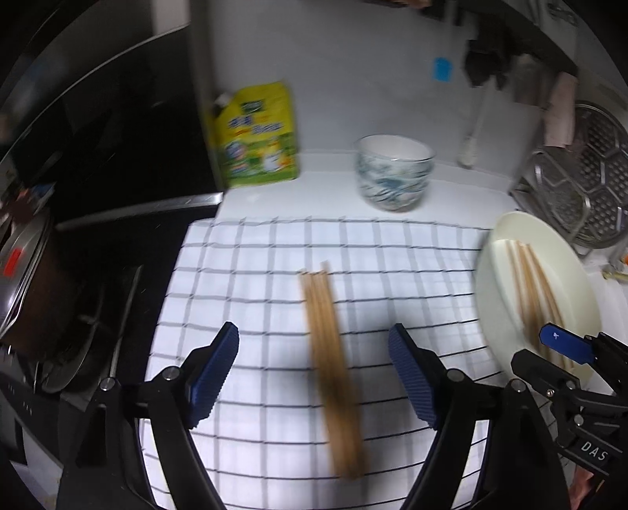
1. Estimate the camera's range to pixel 183,346. Give it in inches.
Pixel 183,346 sits about 8.7 inches away.
2. Depth estimate for pixel 271,168, please. Give it in inches.
15.2 inches.
3. Guess how far pixel 295,349 is from the lens. Give it in inches.
It's 9.4 inches away.
4. How far apart are pixel 266,307 and pixel 295,349 in real space, point to point in inches?
About 2.3 inches, straight-line.
5. Compare the depth of pixel 300,166 and pixel 266,307; which is closer to the camera?
Closer: pixel 266,307
